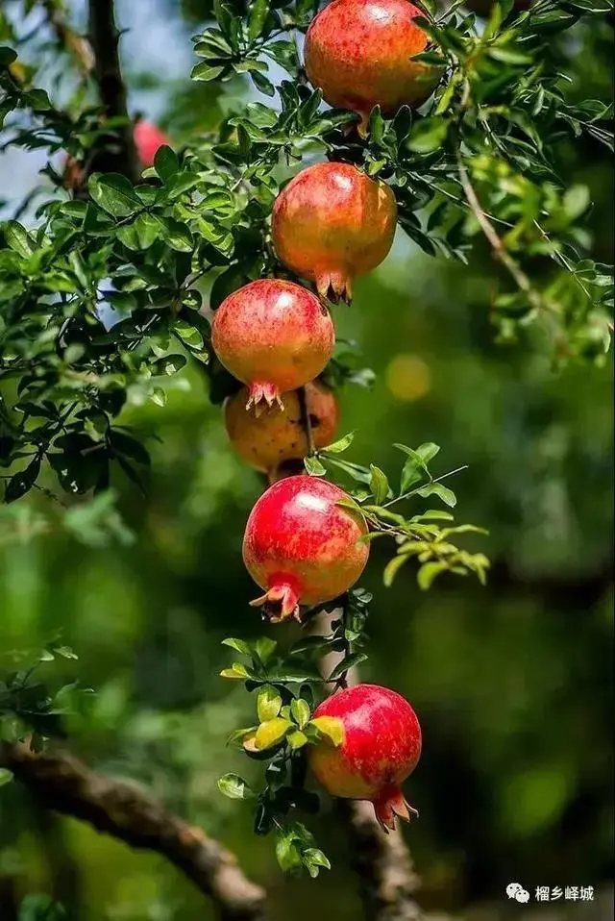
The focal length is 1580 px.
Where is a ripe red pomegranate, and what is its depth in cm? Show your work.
Pixel: (369, 750)
Endpoints: (361, 684), (384, 829)
Size in pixels = √((384 - 361)² + (829 - 684)²) = 147 px
Physical size ≈ 10.0 cm
Distance from the camera = focal length × physical size / size in pixels = 1580 × 10.0 / 147 = 107.5 cm
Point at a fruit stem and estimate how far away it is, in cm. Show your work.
Pixel: (306, 420)
Endpoints: (300, 386), (311, 456)
Size in pixels = √((311 - 300)² + (456 - 386)²) = 71 px
Physical size ≈ 5.4 cm
Distance from the camera = focal length × physical size / size in pixels = 1580 × 5.4 / 71 = 120.2 cm
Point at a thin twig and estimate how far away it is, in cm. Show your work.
Pixel: (497, 238)
Endpoints: (456, 154), (539, 310)
Size in pixels = √((539 - 456)² + (310 - 154)²) = 177 px
Physical size ≈ 11.2 cm
Distance from the camera = focal length × physical size / size in pixels = 1580 × 11.2 / 177 = 100.0 cm
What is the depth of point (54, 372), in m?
1.040
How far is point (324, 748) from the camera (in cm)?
109.0
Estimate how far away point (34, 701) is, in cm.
116.7
